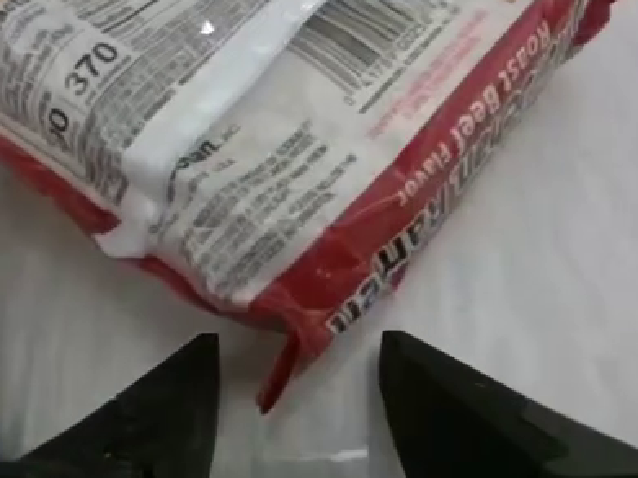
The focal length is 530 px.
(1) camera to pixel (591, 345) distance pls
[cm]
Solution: That's 11.7 cm.
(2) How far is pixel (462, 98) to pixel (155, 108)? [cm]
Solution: Somewhere around 5.7 cm.
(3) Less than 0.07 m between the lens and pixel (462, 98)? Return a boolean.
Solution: false
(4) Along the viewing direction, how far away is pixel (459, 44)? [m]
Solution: Pixel (459, 44) sits about 0.109 m away.
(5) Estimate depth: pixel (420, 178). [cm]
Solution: Estimated at 9.8 cm.
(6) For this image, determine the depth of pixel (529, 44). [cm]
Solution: Estimated at 11.4 cm.
